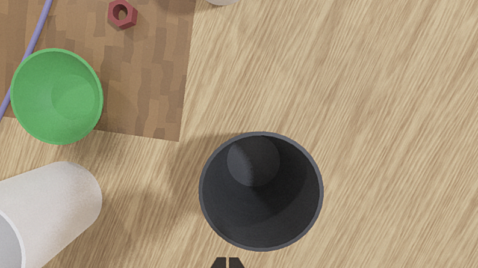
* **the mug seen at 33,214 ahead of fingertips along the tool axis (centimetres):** 9.3
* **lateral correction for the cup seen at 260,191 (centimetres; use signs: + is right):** 3.7
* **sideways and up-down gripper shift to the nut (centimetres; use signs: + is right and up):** (-11.8, 11.3)
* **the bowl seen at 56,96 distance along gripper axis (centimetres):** 20.4
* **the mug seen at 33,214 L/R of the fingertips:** left
